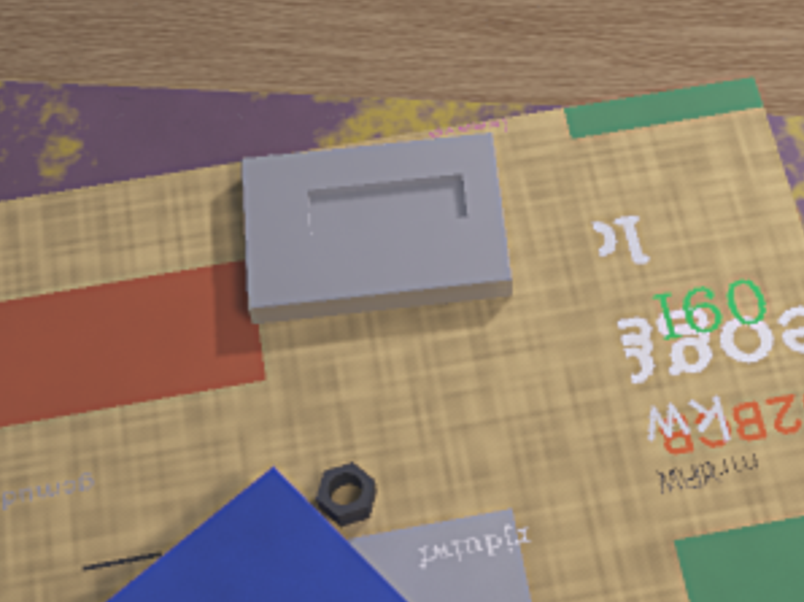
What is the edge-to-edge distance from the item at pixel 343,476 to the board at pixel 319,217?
Roughly 7.0cm
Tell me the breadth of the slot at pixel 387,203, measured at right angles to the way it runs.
Roughly 2.1cm
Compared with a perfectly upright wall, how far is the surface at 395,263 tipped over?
Roughly 90 deg
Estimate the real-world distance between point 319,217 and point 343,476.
Roughly 11.5cm
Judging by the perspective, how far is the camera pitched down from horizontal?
Roughly 58 deg
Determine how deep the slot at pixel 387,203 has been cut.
Roughly 0.4cm
